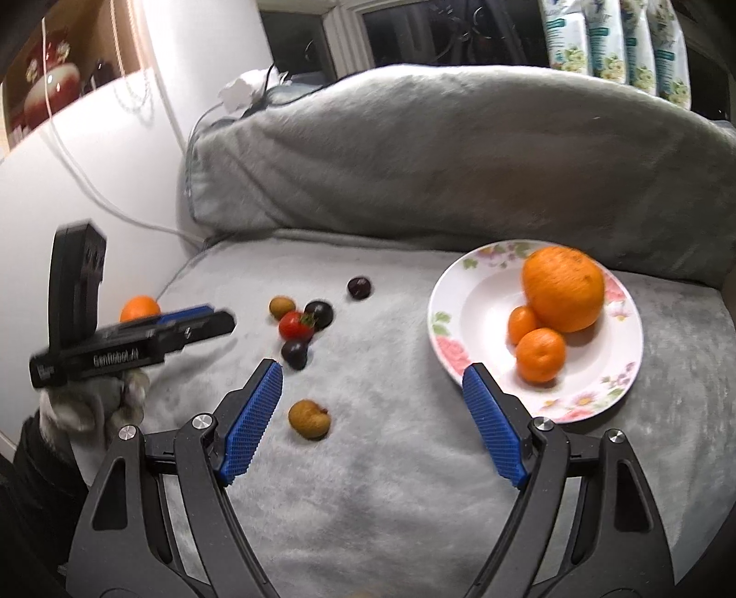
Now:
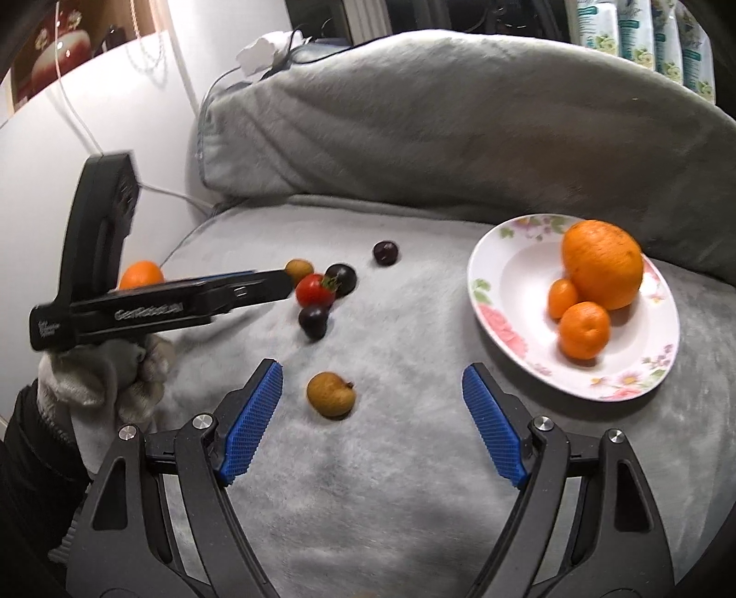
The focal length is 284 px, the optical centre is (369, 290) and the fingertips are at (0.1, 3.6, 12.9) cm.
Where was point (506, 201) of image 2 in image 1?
[473, 230]
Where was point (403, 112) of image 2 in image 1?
[370, 153]
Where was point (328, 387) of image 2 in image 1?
[305, 413]
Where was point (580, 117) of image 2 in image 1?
[540, 144]
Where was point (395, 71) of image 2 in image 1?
[360, 113]
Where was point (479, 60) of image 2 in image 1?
[438, 96]
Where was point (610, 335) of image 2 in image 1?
[565, 358]
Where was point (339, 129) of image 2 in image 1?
[313, 170]
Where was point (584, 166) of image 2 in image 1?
[547, 191]
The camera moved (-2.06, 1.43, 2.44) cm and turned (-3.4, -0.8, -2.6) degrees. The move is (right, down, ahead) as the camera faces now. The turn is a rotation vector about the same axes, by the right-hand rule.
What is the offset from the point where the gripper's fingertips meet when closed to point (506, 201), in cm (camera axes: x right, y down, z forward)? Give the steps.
Match in image 1: (473, 230)
Lens distortion: too large to triangulate
Depth by eye ~ 24.8 cm
Right of the camera ~ 13.5 cm
Down from the camera ~ -8.8 cm
Offset = (right, down, depth) - fingertips = (13.5, -8.8, 24.8) - (0.1, 3.6, 12.9) = (13.4, -12.4, 11.9) cm
Between the fingers? no
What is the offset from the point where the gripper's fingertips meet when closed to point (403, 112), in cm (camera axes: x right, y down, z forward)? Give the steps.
Match in image 1: (370, 153)
Lens distortion: too large to triangulate
Depth by eye ~ 22.5 cm
Right of the camera ~ 3.1 cm
Down from the camera ~ -16.5 cm
Offset = (right, down, depth) - fingertips = (3.1, -16.5, 22.5) - (0.1, 3.6, 12.9) = (3.0, -20.1, 9.6) cm
Between the fingers? no
